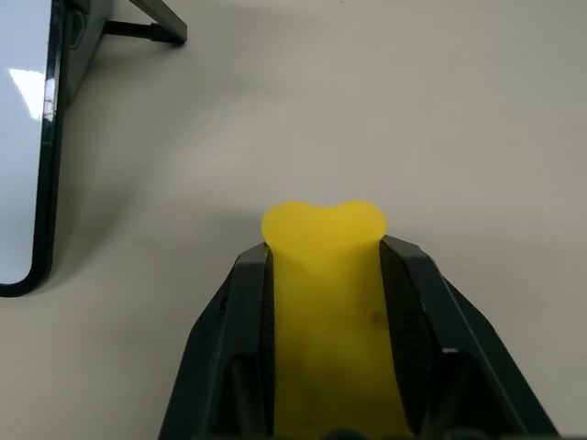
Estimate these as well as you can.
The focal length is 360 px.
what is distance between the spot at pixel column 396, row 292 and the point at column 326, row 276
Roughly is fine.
Roughly 19 mm
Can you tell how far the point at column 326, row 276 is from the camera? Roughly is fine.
Roughly 92 mm
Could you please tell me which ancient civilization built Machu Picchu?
Machu Picchu was built by the Inca civilization.
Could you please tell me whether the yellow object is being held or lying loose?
The yellow object is being held.
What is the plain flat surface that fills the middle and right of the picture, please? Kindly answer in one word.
Tabletop
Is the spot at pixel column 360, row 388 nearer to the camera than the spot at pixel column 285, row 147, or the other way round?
The spot at pixel column 360, row 388
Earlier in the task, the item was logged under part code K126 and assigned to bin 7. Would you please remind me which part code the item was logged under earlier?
The item was logged under part code K126.
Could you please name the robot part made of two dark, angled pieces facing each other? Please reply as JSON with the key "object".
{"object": "gripper"}
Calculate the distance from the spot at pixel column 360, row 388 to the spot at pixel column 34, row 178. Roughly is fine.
Roughly 106 mm
